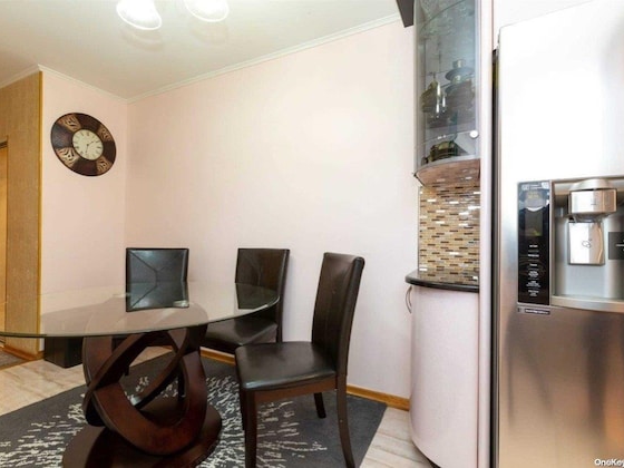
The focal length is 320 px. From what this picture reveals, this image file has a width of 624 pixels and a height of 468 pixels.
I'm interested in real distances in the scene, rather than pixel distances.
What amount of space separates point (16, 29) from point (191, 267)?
2.15 meters

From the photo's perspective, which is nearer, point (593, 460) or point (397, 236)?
point (593, 460)

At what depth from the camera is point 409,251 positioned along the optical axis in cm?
203

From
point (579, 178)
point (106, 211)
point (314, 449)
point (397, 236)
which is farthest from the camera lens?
point (106, 211)

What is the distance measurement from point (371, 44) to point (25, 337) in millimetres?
2405

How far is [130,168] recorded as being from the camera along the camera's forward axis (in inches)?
130

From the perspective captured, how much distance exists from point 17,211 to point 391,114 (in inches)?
131

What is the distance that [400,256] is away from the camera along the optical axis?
2059 mm

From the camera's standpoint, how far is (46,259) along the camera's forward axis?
2666 mm

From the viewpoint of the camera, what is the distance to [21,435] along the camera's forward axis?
161 centimetres

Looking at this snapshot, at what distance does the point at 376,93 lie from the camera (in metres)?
2.14

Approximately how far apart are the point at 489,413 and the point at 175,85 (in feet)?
11.1

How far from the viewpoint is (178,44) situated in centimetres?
233

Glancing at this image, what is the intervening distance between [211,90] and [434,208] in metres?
2.18

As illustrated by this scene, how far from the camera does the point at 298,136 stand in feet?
7.89

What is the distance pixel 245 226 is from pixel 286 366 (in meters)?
1.45

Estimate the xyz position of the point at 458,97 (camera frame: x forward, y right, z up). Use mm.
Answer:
(1504, 676, 633)

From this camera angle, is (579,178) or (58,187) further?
(58,187)

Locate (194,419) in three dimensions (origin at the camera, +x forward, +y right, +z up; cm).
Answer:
(152, -58, -91)

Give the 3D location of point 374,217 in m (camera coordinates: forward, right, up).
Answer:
(2.14, 0.42, 0.11)

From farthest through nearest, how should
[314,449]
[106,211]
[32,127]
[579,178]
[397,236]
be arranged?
[106,211], [32,127], [397,236], [314,449], [579,178]

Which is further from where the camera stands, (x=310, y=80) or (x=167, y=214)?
(x=167, y=214)

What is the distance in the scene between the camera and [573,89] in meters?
0.98
